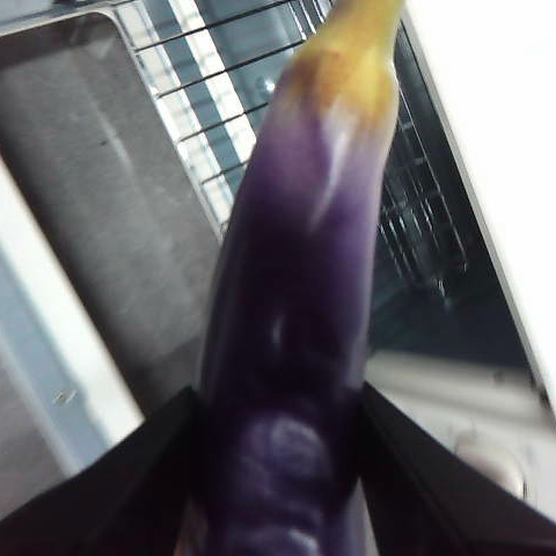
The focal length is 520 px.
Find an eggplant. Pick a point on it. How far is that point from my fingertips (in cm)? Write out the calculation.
Where the fingertips would meet: at (277, 401), depth ≈ 12.3 cm
Eggplant: at (299, 314), depth ≈ 9.5 cm
Forward = object depth − fingertip depth = 9.5 − 12.3 = -2.8 cm
Right of the fingertips ≈ 0.4 cm
Down from the fingertips ≈ -2.3 cm
Total distance = √(forward² + right² + down²) = √((-2.8)² + 0.4² + (-2.3)²) = 3.6 cm
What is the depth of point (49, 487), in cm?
29.6
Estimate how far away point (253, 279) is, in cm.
9.6
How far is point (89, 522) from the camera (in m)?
0.070
